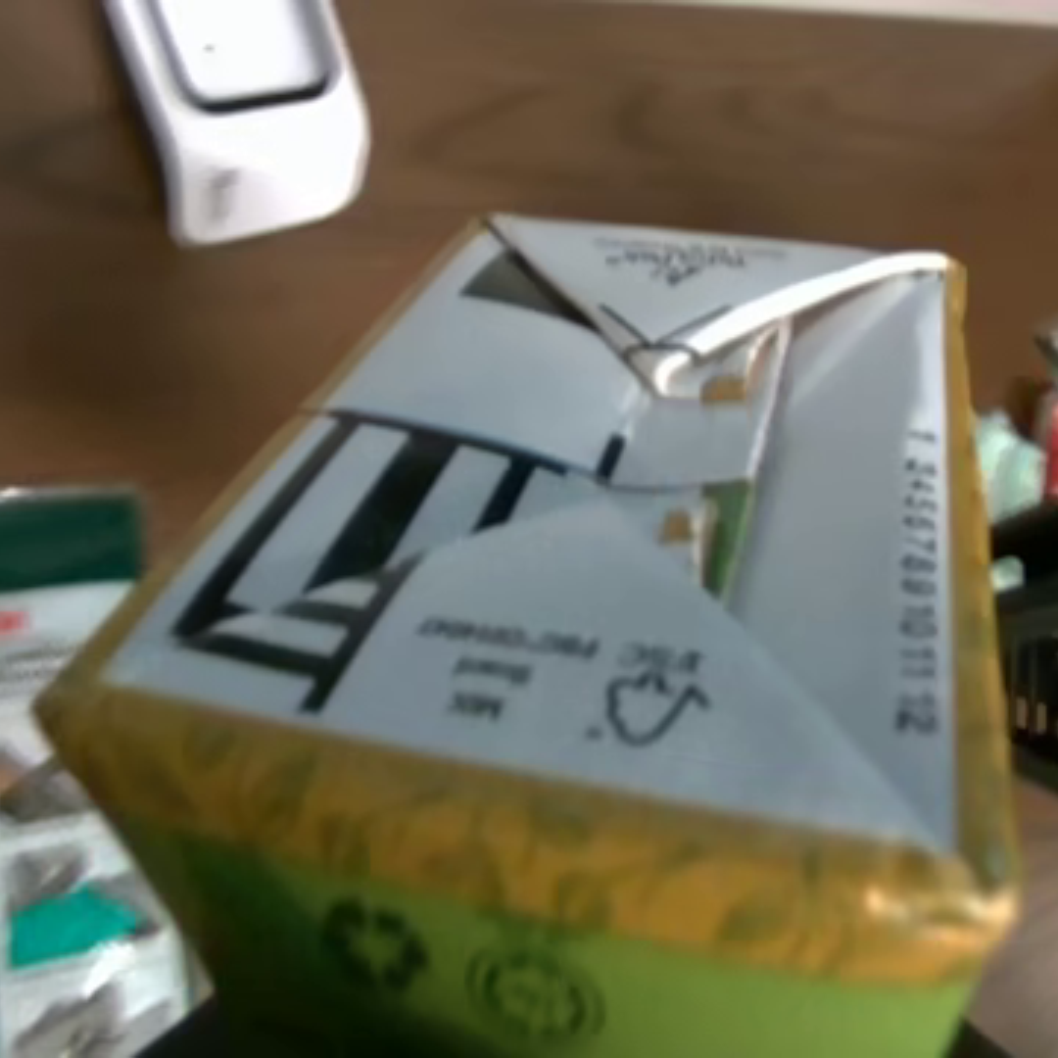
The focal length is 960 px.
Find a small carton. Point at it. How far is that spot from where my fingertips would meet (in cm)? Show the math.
Where the fingertips would meet: pixel (555, 868), depth ≈ 9.5 cm
Small carton: pixel (530, 730), depth ≈ 5.2 cm
Ahead = object depth − fingertip depth = 5.2 − 9.5 = -4.3 cm
Right of the fingertips ≈ -0.1 cm
Down from the fingertips ≈ -2.3 cm
Straight-line distance = √(ahead² + right² + down²) = √((-4.3)² + (-0.1)² + (-2.3)²) = 4.9 cm
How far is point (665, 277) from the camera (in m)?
0.09
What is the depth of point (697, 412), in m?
0.08
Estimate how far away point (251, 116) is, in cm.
40.0
